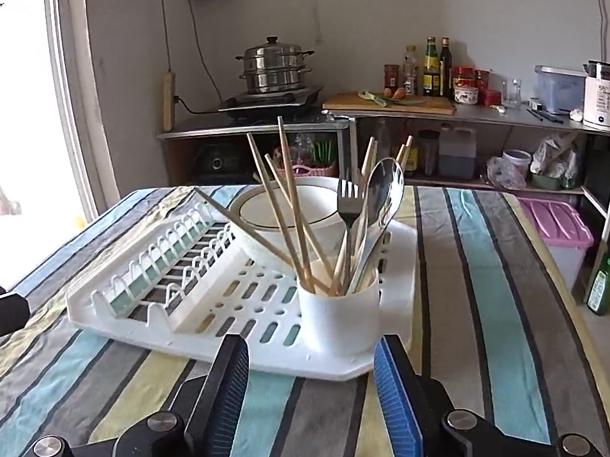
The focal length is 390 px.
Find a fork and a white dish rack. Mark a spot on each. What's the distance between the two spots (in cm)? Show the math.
Fork: pixel (348, 204), depth: about 33.3 cm
White dish rack: pixel (191, 308), depth: about 39.2 cm
Gap across the image: about 18.4 cm
Depth gap = 39.2 - 33.3 = 5.9 cm
Total distance = sqrt(gap across the image^2 + depth gap^2) = sqrt(18.4^2 + 5.9^2) = 19.3 cm
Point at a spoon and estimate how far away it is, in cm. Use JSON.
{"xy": [383, 198], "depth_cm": 32.3}
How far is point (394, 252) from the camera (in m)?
0.457
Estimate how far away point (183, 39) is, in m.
1.433
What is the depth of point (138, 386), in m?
0.310
